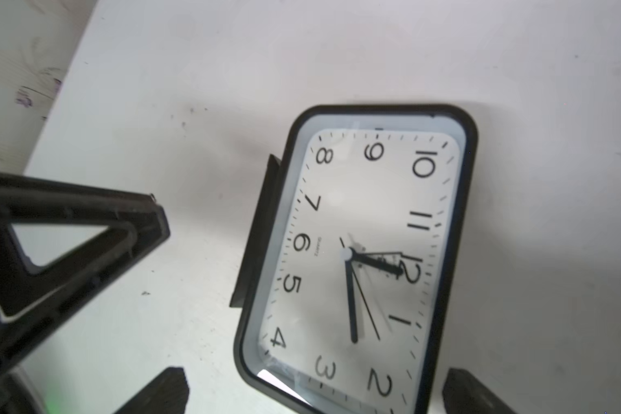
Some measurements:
Query: What's the approach distance from the fingertips to the alarm at 360,259 (cm)? Round it.
Result: 6
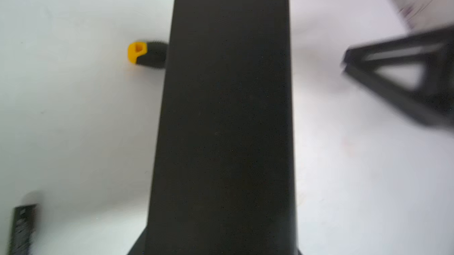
Query: What's the approach distance from the fingertips to the battery at 19,244 (cm)? Round it.
Result: 4
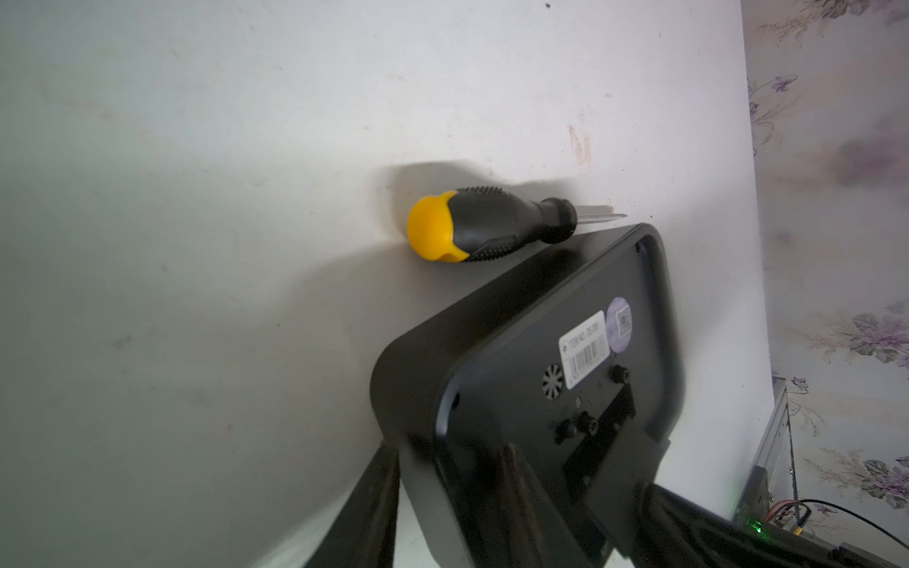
Query: What's the approach distance from the fingertips to the white barcode sticker at 583,347 (cm)? Round it.
Result: 4
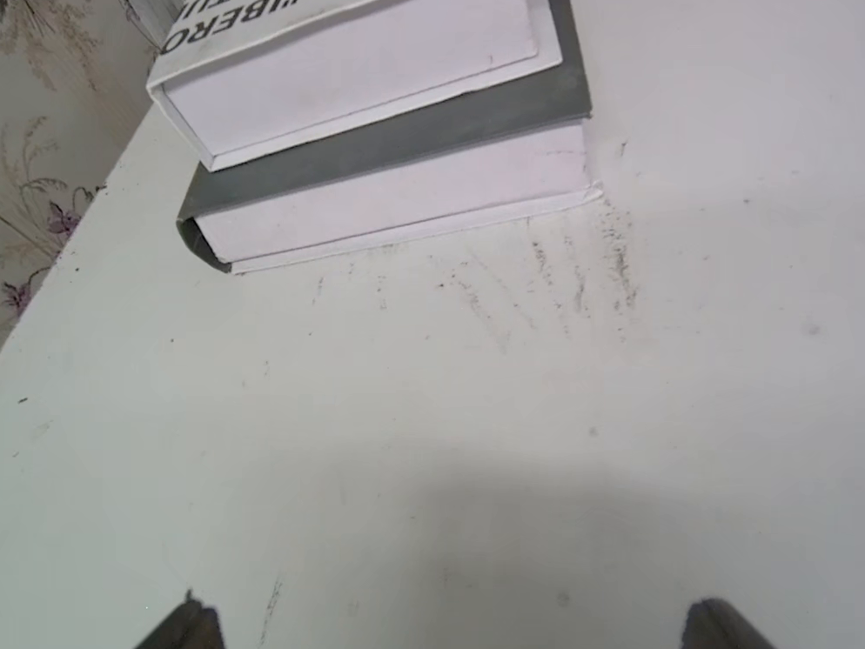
Query: What's the approach distance from the fingertips to the stacked books at 371,52 (cm)? Round it.
Result: 17
